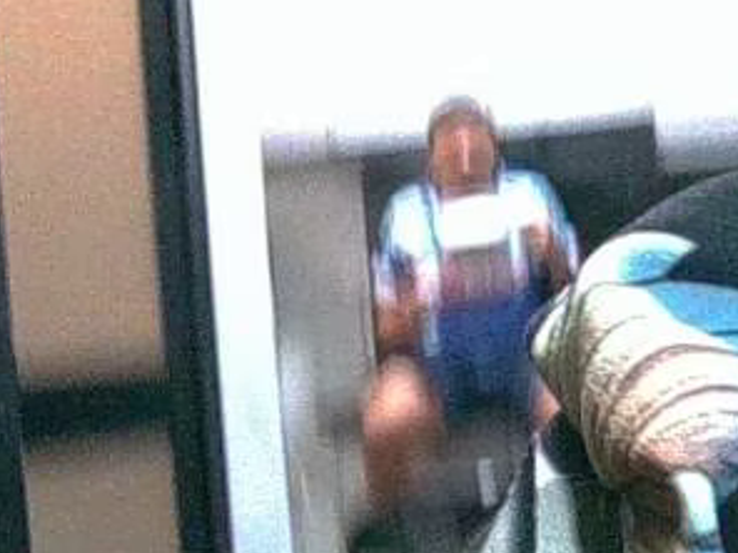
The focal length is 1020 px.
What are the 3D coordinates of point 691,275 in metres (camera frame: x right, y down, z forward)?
(0.028, 0.000, 0.085)

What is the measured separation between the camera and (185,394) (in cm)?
106.4

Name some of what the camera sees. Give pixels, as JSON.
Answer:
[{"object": "seated person", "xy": [460, 322]}]

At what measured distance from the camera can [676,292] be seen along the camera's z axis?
8.4 cm

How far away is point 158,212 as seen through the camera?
105.3 centimetres

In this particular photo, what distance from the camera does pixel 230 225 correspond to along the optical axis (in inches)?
46.19

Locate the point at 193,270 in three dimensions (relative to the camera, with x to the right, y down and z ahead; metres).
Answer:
(-0.179, -0.006, 1.082)

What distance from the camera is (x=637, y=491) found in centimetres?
7.6

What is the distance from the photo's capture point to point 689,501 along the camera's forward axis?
0.239 feet

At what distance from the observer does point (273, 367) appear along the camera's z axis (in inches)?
49.24

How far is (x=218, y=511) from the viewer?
1.087 m
